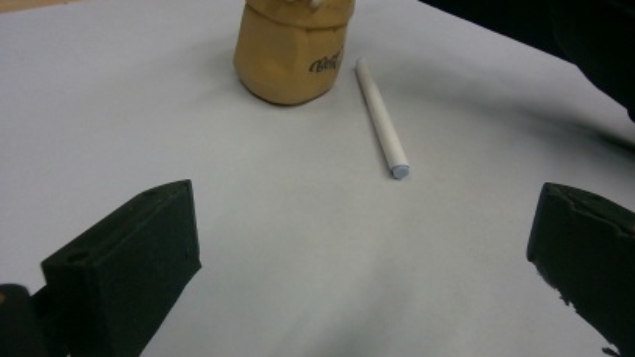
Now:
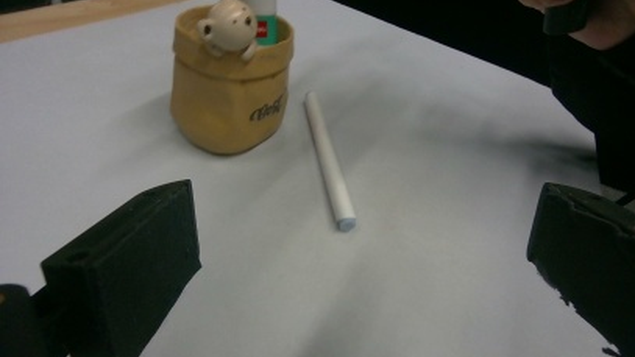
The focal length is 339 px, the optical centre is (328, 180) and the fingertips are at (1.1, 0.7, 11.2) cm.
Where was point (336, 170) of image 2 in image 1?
[388, 124]
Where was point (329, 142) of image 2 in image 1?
[381, 100]
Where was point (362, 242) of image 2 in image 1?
[414, 193]
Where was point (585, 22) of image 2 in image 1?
out of view
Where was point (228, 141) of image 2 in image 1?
[287, 90]
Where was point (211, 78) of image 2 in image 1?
[279, 24]
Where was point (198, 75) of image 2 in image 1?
[268, 21]
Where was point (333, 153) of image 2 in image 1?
[385, 109]
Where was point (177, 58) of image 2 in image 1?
[247, 6]
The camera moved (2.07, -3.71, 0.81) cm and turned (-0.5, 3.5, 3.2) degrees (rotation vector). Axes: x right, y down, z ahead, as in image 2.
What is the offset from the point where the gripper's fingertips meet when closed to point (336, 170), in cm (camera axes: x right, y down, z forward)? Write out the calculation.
In image 1: (388, 124)
Lens distortion: small
Corrected for the turn = (388, 124) rotated by (0.5, -3.5, -3.2) degrees = (364, 119)
Disparity in y = 119 - 170 = -51 px
Pixels from centre = 119 - 180 = -61 px
Depth = (focal length × move down - pixels from centre × move ahead) / disparity = (339 × (-3.71) - (-61) × 0.81) / (-51) = (-1257.69 - (-49.41)) / (-51) = -1208.28 / (-51) = 23.7 cm
Right of the camera = (x - centre x) × depth / focal length = (336 - 328) × 23.7 / 339 = 0.6 cm
Down from the camera = (y - centre y) × depth / focal length = (170 - 180) × 23.7 / 339 = -0.7 cm
From the fingertips = (right, down, depth) - fingertips = (0.6, -0.7, 23.7) - (1.1, 0.7, 11.2) = (-0.5, -1.4, 12.5) cm
Between the fingers? no
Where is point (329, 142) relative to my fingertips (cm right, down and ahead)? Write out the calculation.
In image 1: (381, 100)
Lens distortion: small
Corrected for the turn = (381, 100) rotated by (0.5, -3.5, -3.2) degrees = (355, 95)
Disparity in y = 95 - 142 = -47 px
Pixels from centre = 95 - 180 = -85 px
Depth = (focal length × move down - pixels from centre × move ahead) / disparity = (339 × (-3.71) - (-85) × 0.81) / (-47) = (-1257.69 - (-68.85)) / (-47) = -1188.84 / (-47) = 25.3 cm
Right of the camera = (x - centre x) × depth / focal length = (329 - 328) × 25.3 / 339 = 0.1 cm
Down from the camera = (y - centre y) × depth / focal length = (142 - 180) × 25.3 / 339 = -2.8 cm
From the fingertips = (right, down, depth) - fingertips = (0.1, -2.8, 25.3) - (1.1, 0.7, 11.2) = (-1.0, -3.5, 14.1) cm
Between the fingers? no
